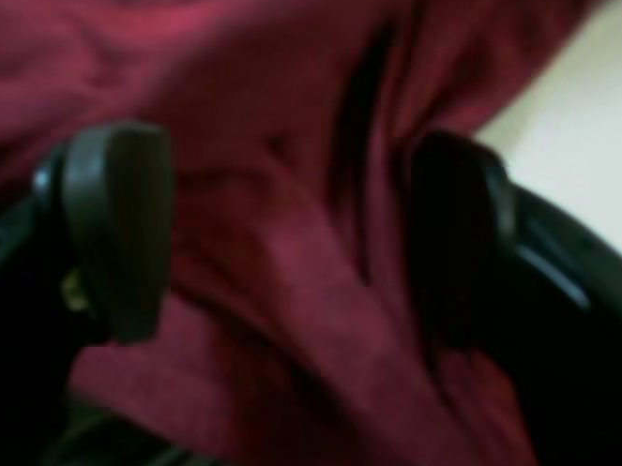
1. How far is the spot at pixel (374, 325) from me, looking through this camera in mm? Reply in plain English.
Measured from the camera, the spot at pixel (374, 325) is 105 mm away.
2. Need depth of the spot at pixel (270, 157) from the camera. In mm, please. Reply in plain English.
The spot at pixel (270, 157) lies at roughly 114 mm from the camera.
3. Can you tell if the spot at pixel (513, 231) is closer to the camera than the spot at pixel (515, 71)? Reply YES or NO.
YES
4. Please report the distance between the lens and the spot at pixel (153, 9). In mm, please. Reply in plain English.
From the viewpoint of this photo, the spot at pixel (153, 9) is 117 mm away.
